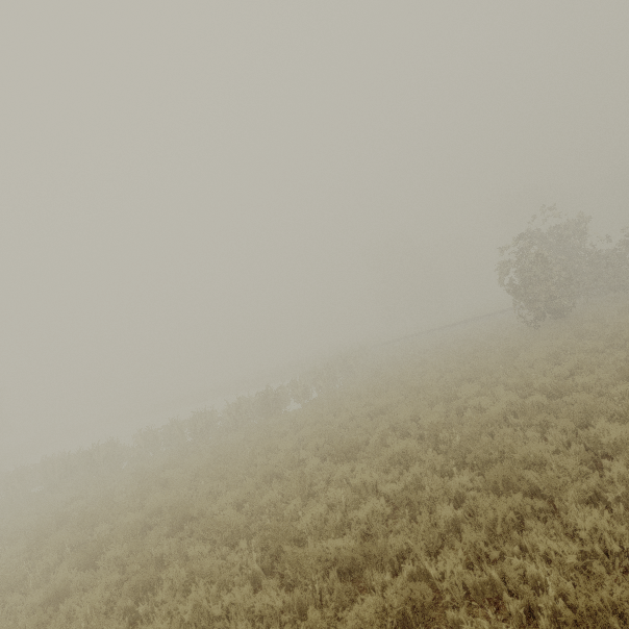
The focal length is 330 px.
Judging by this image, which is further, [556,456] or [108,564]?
[108,564]

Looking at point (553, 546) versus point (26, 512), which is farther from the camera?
point (26, 512)

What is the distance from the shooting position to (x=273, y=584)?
17.1 feet

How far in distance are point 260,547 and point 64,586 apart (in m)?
4.36

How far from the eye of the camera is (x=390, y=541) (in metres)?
5.45

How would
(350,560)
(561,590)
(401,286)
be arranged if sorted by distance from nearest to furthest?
(561,590) → (350,560) → (401,286)

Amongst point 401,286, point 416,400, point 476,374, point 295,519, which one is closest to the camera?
point 295,519

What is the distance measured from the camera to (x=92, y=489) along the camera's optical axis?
14675 millimetres

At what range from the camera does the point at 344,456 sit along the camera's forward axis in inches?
362

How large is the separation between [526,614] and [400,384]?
1264 cm

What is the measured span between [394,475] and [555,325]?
52.5ft

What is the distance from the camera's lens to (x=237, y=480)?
10347mm

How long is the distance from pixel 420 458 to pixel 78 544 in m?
9.58

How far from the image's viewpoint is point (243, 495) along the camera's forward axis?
8838mm

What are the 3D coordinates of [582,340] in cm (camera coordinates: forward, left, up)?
(1394, -1135, -110)

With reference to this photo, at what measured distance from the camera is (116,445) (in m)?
19.4

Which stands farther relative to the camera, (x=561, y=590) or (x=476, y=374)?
(x=476, y=374)

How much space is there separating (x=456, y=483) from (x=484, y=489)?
0.55m

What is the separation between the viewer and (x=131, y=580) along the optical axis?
6206 millimetres

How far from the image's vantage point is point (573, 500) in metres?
4.96
